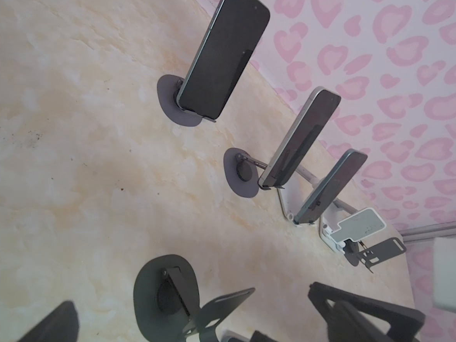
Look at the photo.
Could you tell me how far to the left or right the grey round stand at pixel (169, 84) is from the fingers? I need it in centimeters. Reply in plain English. The lateral shift required before the jaws line up with the grey round stand at pixel (169, 84) is 5.2 centimeters left.
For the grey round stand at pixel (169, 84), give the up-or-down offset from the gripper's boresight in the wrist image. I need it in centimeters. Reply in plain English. The end-effector-frame vertical offset from the gripper line to the grey round stand at pixel (169, 84) comes out to 1.5 centimeters up.
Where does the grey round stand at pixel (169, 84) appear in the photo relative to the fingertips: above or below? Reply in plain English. The grey round stand at pixel (169, 84) appears above the fingertips in the photo.
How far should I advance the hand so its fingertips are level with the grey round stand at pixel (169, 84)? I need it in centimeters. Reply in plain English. Moving straight along its axis, the tool tip reaches the level of the grey round stand at pixel (169, 84) after 34.8 centimeters.
